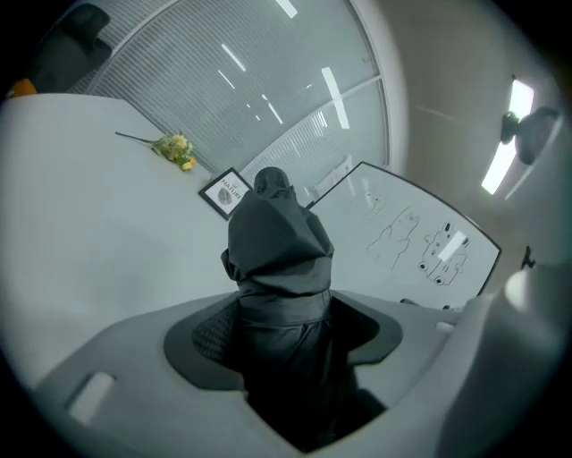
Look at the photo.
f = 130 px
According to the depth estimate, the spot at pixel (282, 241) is 3.5 inches from the camera.
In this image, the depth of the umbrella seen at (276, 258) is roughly 3.5 inches.
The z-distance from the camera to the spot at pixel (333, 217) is 37.2 inches.
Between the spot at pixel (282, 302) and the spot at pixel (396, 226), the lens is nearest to the spot at pixel (282, 302).
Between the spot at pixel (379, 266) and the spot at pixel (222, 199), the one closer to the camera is the spot at pixel (222, 199).
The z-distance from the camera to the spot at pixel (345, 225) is 34.0 inches.
